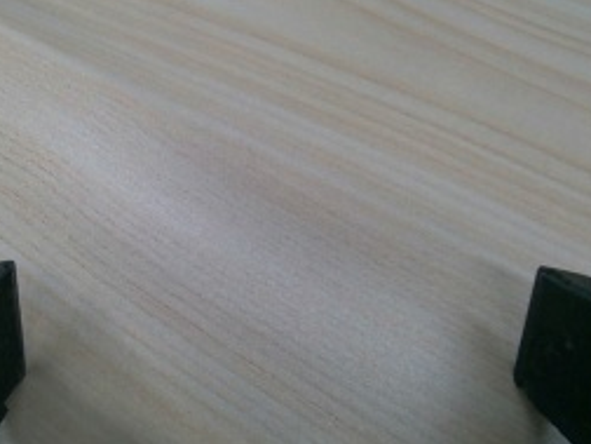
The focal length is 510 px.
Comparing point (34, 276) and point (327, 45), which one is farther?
point (327, 45)

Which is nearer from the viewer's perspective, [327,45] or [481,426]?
[481,426]

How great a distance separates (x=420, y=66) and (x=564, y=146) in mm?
39

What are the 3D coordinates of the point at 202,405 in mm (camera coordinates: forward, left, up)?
(91, 17, -34)

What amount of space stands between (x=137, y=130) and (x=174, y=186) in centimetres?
1.9

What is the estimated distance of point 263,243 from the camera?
0.109m

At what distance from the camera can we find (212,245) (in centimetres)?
10.7

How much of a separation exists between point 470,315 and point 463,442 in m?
0.025

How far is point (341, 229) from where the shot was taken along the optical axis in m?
0.114

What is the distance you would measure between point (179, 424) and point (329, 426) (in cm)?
2.7

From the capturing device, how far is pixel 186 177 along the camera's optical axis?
0.376 feet

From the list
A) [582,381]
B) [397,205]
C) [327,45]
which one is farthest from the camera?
[327,45]

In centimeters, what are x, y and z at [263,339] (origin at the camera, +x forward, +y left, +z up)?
(9.9, 0.6, -2.3)

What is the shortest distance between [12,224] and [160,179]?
0.111 ft

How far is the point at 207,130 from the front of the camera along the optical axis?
12.2 centimetres

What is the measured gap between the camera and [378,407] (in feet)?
0.317

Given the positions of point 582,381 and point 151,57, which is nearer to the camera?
point 582,381

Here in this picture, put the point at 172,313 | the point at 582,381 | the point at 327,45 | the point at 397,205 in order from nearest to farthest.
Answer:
the point at 582,381, the point at 172,313, the point at 397,205, the point at 327,45

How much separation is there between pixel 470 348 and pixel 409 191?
0.120ft

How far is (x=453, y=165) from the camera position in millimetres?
127

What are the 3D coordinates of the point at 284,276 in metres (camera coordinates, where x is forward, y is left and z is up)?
(0.106, 0.002, -0.011)

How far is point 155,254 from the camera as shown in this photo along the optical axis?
0.104 m

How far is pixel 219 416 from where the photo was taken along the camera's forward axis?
9.1 cm
